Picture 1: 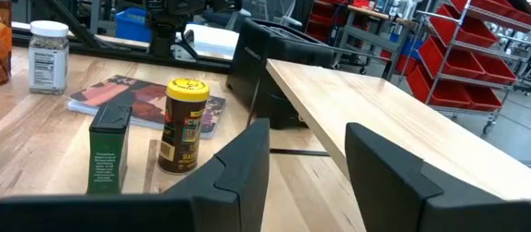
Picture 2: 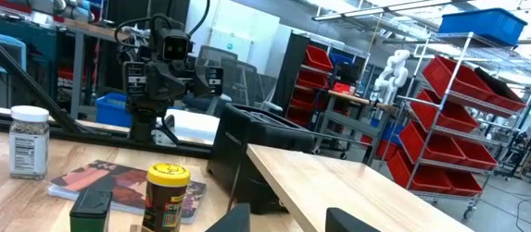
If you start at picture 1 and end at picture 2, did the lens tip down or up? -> up
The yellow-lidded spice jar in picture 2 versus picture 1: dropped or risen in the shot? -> dropped
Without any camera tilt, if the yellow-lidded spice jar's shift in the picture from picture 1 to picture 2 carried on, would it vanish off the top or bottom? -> bottom
